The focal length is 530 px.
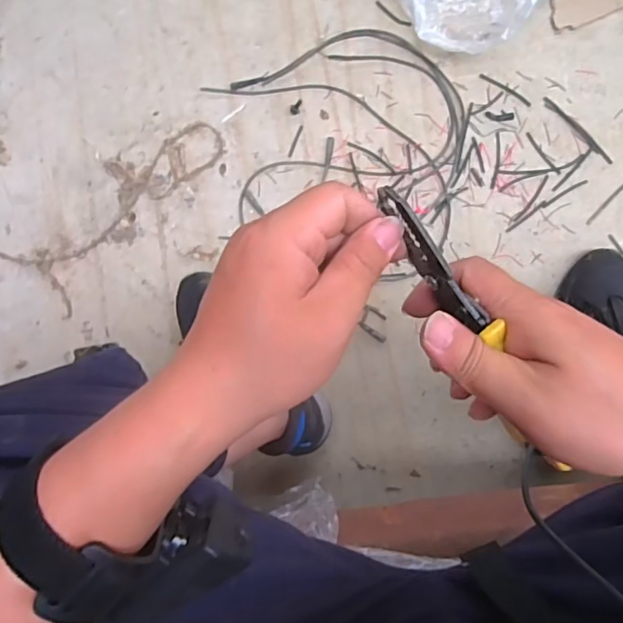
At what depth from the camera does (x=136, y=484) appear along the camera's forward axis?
22.2 cm

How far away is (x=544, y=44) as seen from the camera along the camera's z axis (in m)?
0.686

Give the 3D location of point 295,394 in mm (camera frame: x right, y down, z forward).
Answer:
(-5, 33, 222)

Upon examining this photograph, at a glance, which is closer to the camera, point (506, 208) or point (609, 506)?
point (609, 506)

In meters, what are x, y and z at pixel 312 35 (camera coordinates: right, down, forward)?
(0.004, -0.391, 0.729)

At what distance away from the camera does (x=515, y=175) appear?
2.323 ft

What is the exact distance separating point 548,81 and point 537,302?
604mm

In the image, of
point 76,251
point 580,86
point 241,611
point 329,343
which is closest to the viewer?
point 329,343

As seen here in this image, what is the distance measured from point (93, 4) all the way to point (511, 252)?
68.6 centimetres

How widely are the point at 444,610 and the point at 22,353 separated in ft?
2.212

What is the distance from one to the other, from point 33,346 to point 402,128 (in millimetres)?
605

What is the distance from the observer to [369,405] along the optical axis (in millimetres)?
745

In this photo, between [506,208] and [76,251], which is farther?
[76,251]

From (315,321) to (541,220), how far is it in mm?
602

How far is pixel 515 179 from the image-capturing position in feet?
2.323

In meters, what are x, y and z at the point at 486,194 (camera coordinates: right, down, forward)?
(0.247, -0.164, 0.712)

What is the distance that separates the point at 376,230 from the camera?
0.773 feet

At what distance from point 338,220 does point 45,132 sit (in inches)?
27.54

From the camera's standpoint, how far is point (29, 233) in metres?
0.795

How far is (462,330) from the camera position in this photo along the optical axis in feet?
0.759

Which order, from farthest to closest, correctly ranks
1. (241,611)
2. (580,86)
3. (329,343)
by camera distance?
(580,86)
(241,611)
(329,343)

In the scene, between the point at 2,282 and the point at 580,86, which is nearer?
the point at 580,86

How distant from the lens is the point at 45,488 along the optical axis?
234 millimetres
